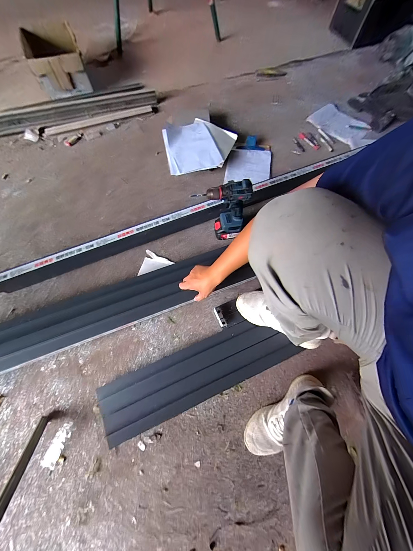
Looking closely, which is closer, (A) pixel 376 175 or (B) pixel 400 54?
(A) pixel 376 175

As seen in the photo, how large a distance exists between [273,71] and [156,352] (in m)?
1.73

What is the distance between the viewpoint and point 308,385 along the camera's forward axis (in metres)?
0.59

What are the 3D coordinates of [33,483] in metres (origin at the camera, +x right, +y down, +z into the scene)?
(-0.469, 0.562, 0.540)

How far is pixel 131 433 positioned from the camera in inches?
21.59

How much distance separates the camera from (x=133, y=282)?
2.287ft

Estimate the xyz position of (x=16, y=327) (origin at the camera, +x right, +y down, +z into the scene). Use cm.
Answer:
(-59.3, 16.3, 62.4)

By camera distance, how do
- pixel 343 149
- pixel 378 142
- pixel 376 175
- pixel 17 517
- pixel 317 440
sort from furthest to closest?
pixel 343 149 → pixel 17 517 → pixel 317 440 → pixel 378 142 → pixel 376 175

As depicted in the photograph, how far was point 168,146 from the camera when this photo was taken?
0.93 metres

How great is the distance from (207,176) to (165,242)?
1.294 feet

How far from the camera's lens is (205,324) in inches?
27.73

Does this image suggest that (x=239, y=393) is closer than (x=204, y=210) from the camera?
Yes

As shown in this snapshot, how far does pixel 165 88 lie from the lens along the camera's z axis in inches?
58.37

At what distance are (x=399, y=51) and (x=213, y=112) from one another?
1068 mm

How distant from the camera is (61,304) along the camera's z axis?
2.191 feet

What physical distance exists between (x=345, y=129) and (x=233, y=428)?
153.2cm

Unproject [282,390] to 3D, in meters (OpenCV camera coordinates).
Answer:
(0.240, 0.367, 0.635)

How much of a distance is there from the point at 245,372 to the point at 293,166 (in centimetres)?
95.4

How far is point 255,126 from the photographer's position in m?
1.10

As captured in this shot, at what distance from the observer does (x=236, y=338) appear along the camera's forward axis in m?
0.64

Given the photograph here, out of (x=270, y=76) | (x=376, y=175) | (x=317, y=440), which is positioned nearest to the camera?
(x=376, y=175)

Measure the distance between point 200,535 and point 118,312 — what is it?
2.039 feet

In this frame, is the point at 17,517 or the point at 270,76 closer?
the point at 17,517
